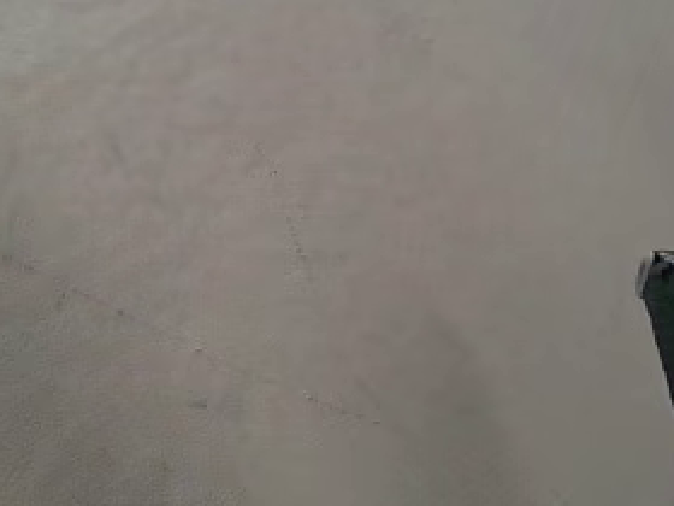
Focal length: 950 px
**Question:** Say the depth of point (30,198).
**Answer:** 5.2 inches

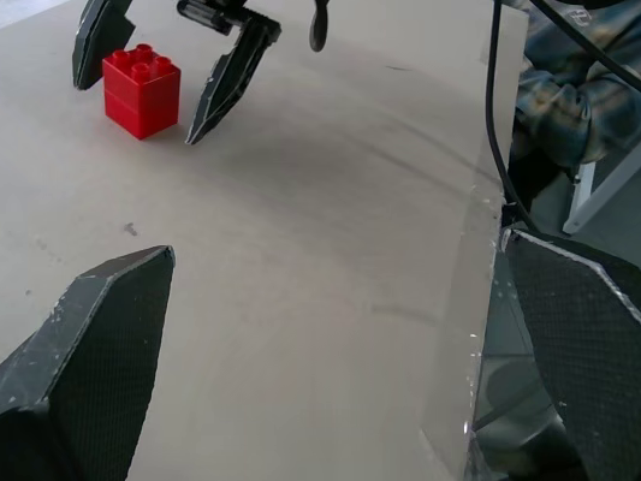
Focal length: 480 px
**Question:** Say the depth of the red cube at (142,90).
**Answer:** 9.8 inches

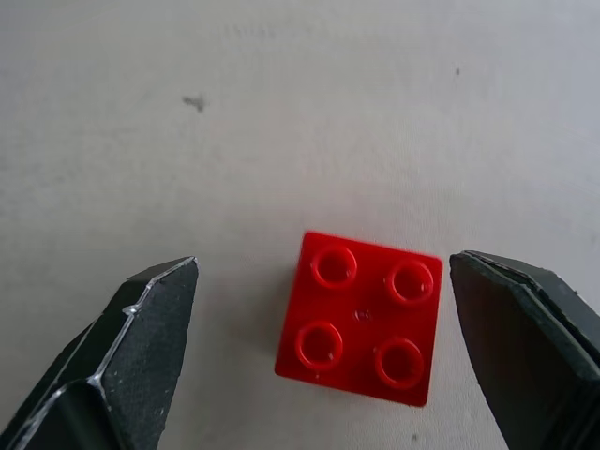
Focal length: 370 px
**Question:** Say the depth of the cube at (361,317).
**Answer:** 3.3 inches

